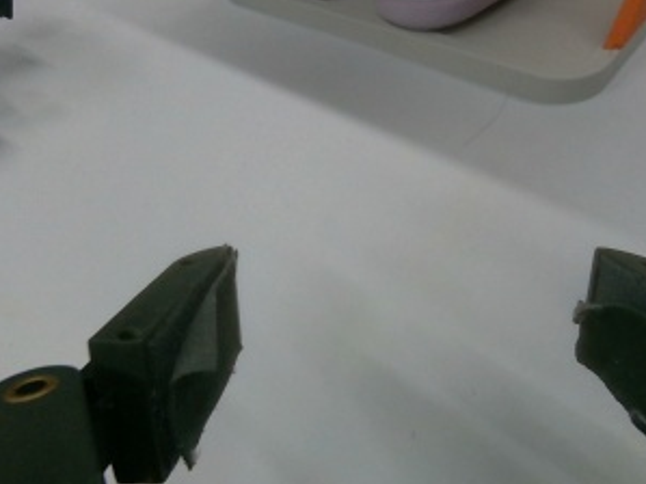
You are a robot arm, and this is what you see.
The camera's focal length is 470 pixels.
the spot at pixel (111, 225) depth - 19.4 centimeters
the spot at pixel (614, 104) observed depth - 17.9 centimeters
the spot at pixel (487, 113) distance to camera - 19.1 centimeters
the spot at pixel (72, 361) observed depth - 15.8 centimeters
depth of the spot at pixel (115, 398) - 6.6 centimeters
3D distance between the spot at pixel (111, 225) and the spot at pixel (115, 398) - 14.2 centimeters
